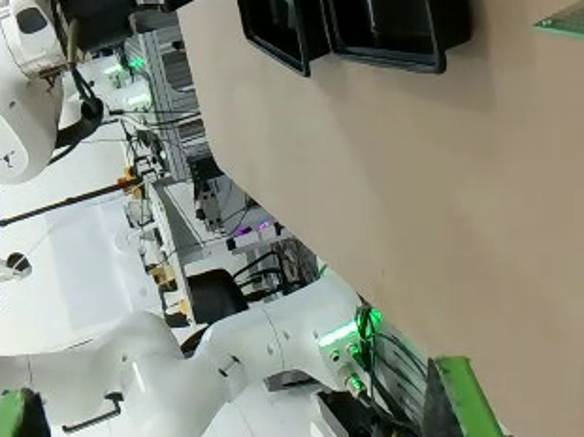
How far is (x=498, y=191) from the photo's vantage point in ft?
1.22

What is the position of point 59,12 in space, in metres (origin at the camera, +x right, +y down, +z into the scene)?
(-0.196, -0.174, 0.536)

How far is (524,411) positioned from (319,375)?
2.211ft

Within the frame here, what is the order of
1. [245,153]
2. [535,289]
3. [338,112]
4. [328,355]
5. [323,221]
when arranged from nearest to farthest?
[535,289]
[338,112]
[323,221]
[245,153]
[328,355]

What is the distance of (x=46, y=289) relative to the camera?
2.97m

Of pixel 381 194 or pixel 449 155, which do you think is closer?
pixel 449 155

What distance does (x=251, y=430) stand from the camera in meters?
3.68

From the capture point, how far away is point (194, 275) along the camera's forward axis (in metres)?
3.19

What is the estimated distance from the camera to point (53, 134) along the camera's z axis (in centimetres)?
58.7

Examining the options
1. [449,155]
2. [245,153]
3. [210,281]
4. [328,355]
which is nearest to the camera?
[449,155]

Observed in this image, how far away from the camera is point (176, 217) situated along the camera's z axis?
2861mm

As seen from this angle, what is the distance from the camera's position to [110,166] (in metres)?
3.56

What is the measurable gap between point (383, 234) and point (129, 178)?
2.48 m

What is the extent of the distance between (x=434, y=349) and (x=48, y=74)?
1.325 feet

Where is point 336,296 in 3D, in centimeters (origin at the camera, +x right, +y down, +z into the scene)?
(6.8, 12.0, 104.6)

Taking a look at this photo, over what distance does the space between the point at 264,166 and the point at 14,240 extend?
242.2 centimetres

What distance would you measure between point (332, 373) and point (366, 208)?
56.0 cm

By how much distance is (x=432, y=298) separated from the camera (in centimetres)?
49.5

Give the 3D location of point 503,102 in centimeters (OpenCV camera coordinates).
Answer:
(11.0, -6.0, 34.1)

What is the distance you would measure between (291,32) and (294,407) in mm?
3485

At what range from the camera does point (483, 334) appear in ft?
1.44

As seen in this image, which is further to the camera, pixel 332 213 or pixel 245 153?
pixel 245 153

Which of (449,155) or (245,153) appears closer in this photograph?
(449,155)
